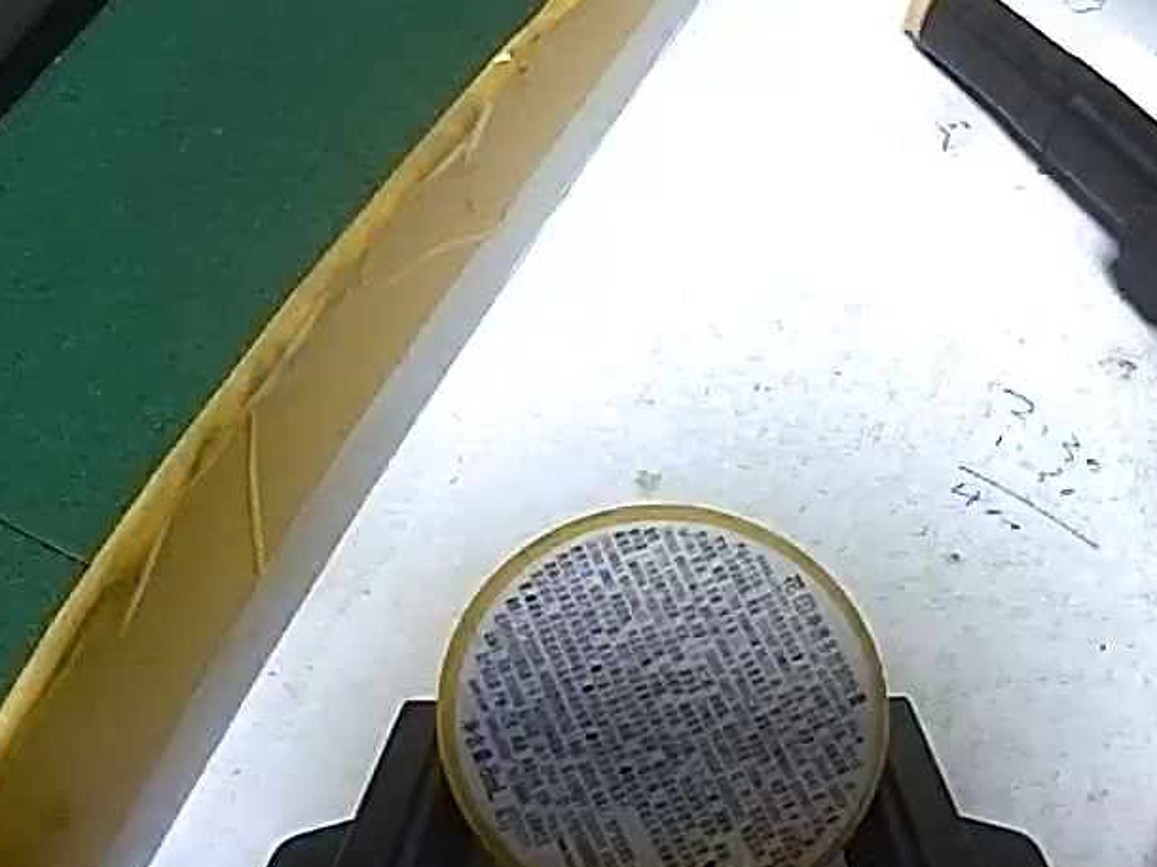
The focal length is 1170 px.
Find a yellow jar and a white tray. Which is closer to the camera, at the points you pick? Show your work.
Yellow jar: pixel (666, 714), depth ≈ 9.8 cm
White tray: pixel (862, 321), depth ≈ 16.3 cm
Compare the depths: 9.8 < 16.3
Closer to the camera: yellow jar
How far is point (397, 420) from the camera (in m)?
0.141
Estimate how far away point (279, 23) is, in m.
0.187
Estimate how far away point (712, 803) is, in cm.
9.4
